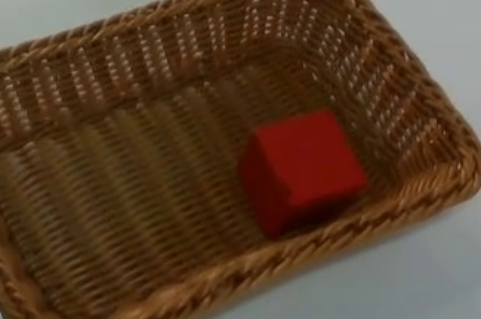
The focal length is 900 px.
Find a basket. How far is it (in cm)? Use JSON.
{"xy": [82, 148], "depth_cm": 54.8}
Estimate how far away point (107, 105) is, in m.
0.564
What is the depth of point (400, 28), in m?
0.649
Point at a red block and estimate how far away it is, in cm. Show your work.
Position in the image: (302, 173)
Opposite edges: (246, 190), (349, 149)
Apparent span = √((349 − 246)² + (190 − 149)²) = 111 px
True span ≈ 6.3 cm
Distance = focal length × true span / apparent span = 900 × 6.3 / 111 = 51.1 cm
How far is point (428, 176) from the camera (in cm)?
53.1
